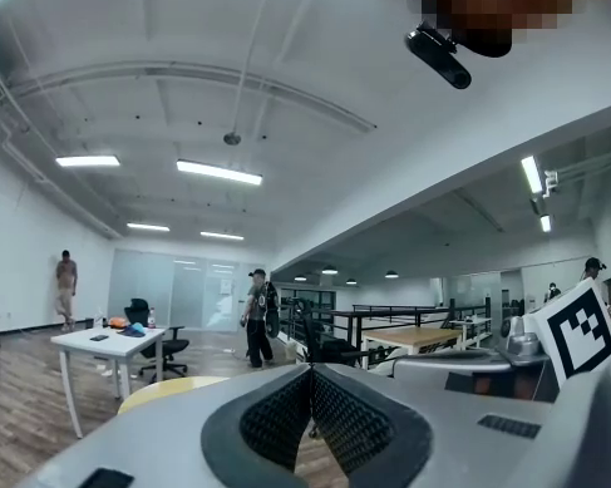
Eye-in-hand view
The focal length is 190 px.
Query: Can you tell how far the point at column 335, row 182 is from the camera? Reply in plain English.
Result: 327 centimetres or so.
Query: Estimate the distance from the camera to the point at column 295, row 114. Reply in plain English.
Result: Close to 259 centimetres.
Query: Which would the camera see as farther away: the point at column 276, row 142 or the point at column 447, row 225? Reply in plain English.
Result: The point at column 447, row 225 is further away.
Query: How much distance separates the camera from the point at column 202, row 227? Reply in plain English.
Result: About 620 centimetres.
